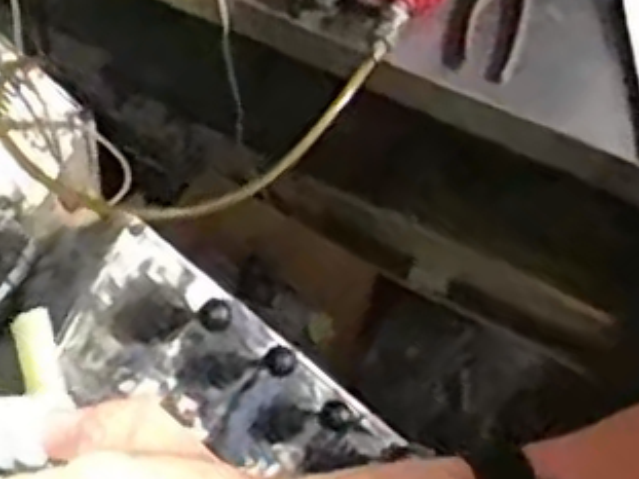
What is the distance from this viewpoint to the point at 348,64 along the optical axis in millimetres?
1010

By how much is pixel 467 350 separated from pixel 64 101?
0.796m

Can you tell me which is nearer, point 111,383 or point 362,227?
point 111,383

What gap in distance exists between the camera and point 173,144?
1.813 meters

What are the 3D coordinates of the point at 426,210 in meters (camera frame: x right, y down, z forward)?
(0.143, -0.040, 1.607)

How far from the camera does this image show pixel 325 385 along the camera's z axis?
931 millimetres

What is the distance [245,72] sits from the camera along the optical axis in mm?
1520

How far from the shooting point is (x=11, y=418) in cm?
51.2

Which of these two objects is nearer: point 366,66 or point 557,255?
point 366,66

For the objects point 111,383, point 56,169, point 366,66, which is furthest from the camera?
point 56,169

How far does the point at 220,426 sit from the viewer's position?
872 mm

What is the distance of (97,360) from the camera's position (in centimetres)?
81.5

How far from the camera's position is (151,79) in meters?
1.754

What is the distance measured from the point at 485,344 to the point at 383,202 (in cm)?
25.7

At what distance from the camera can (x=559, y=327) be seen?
162.6 centimetres

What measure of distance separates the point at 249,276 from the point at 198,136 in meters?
0.231

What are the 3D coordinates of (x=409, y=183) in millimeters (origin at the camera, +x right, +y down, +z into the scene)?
(120, -76, 1591)

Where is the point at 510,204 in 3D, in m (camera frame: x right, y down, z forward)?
(0.246, -0.047, 1.552)

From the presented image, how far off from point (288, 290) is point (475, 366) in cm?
28.8

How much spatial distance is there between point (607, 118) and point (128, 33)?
0.949 m

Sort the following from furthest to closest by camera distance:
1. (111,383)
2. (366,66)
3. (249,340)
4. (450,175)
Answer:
(450,175), (366,66), (249,340), (111,383)

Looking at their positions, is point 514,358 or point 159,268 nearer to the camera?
point 159,268

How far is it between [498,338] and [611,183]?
0.743 metres
